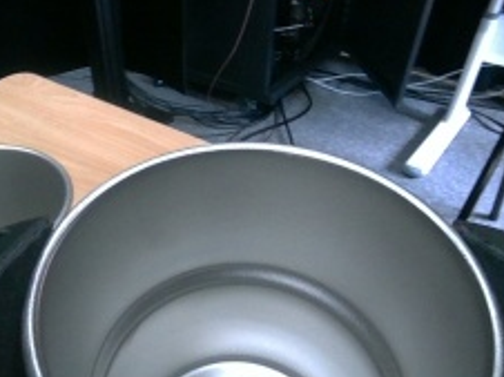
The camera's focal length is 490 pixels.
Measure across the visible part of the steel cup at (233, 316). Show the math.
Physical span ≈ 7.5 cm
Endpoints: (23, 316), (500, 316)
Apparent span = 500 − 23 = 477 px
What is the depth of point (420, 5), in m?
1.383
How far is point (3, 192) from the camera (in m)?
0.232
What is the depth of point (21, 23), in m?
1.352
